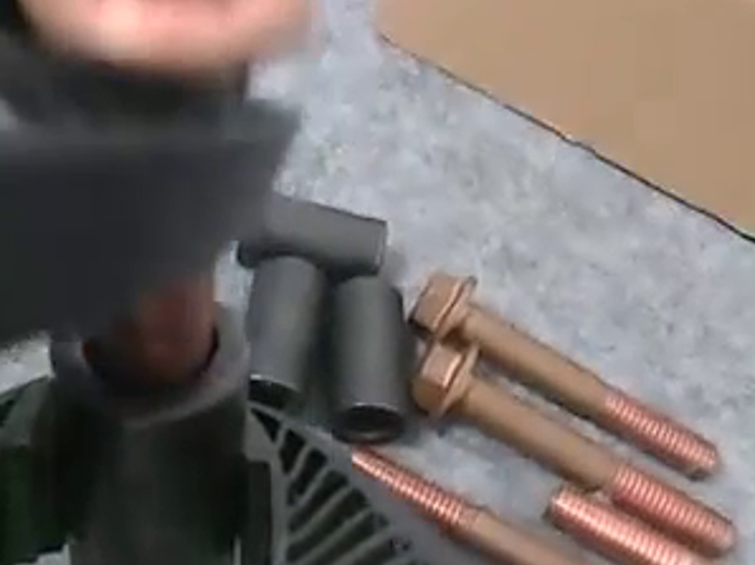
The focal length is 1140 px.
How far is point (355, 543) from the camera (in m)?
0.10
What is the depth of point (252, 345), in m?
0.26
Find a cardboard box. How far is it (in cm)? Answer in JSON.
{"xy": [700, 41], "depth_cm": 28.3}
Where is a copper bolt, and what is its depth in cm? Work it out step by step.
Position in the image: (447, 310)
Edges: (421, 291), (717, 452)
Apparent span = sqrt((717 - 421)^2 + (452 - 291)^2) = 337 px
Actual span: about 7.5 cm
Depth = focal length * actual span / apparent span = 1140 * 7.5 / 337 = 25.4 cm
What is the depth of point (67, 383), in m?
0.11
